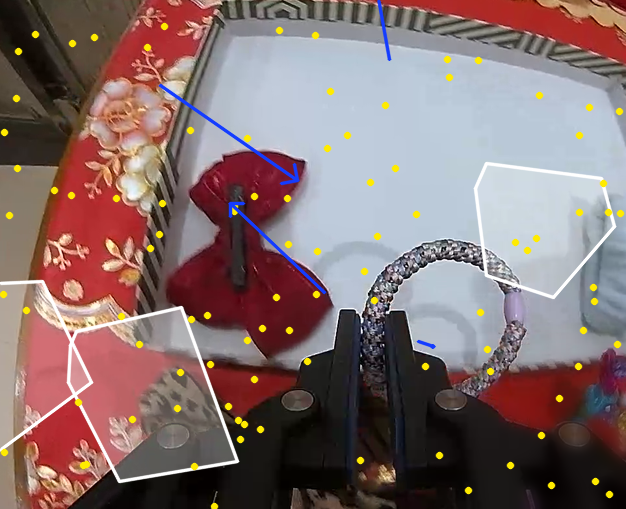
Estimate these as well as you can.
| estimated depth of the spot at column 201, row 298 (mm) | 198 |
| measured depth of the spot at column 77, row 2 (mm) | 702 |
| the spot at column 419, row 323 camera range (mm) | 206 |
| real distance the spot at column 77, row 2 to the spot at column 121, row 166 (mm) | 847 |
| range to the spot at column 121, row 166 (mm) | 233 |
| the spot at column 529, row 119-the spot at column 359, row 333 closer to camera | spot at column 359, row 333 |
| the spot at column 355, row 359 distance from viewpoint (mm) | 97 |
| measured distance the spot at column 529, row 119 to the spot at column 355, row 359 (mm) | 238 |
